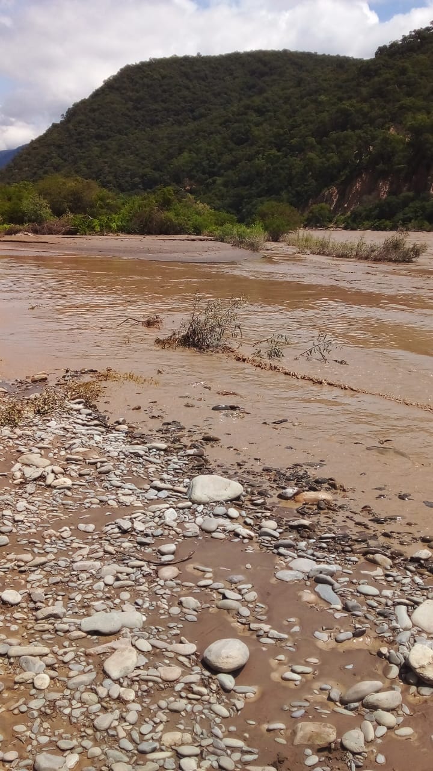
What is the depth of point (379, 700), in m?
2.293
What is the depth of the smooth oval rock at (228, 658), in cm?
247.3
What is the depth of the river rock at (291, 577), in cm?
310.9
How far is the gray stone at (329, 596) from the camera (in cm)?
295.3
